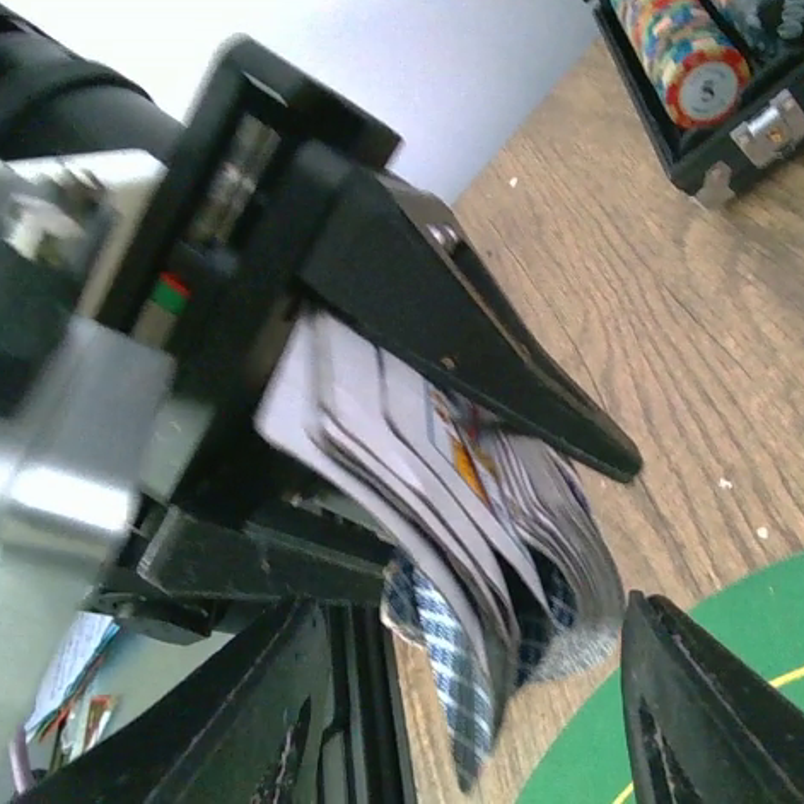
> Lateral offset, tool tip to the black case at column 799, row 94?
Right 13.5 cm
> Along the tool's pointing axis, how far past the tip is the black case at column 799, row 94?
23.1 cm
